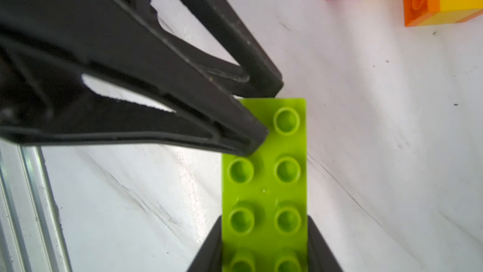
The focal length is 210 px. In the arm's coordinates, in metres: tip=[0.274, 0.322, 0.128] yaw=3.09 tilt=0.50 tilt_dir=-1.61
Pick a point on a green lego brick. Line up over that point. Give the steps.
Green lego brick: pixel (262, 189)
Spot straight below the gripper: (265, 231)
Offset right in the picture: about -0.001 m
Offset up in the picture: about 0.024 m
Picture right, in the arm's axes = (cos(yaw), sin(yaw)) = (cos(3.09), sin(3.09)) = (-0.999, 0.052)
Picture up, in the arm's axes = (-sin(yaw), cos(yaw)) = (-0.052, -0.999)
Move = offset right * picture right + offset up * picture up = -0.001 * (-0.999, 0.052) + 0.024 * (-0.052, -0.999) = (0.000, -0.024) m
New position = tip + move = (0.274, 0.322) + (0.000, -0.024) = (0.274, 0.298) m
Length of the move = sqrt(0.000^2 + (-0.024)^2) = 0.024 m
Already lined up (within 0.02 m)? 0.024 >= 0.02, so no
